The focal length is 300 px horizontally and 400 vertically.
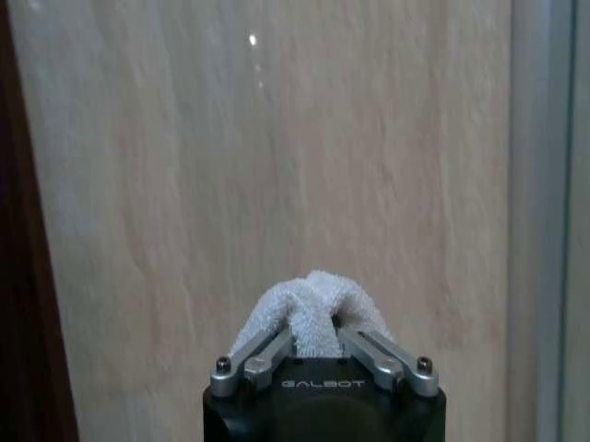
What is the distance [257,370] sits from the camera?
0.444 feet

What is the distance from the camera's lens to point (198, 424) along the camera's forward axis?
1.354 feet

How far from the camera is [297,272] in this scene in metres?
0.39

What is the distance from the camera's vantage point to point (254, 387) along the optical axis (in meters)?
0.13

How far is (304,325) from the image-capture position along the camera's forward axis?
0.17 m

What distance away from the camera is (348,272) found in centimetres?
39.8

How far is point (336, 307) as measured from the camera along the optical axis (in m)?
0.19
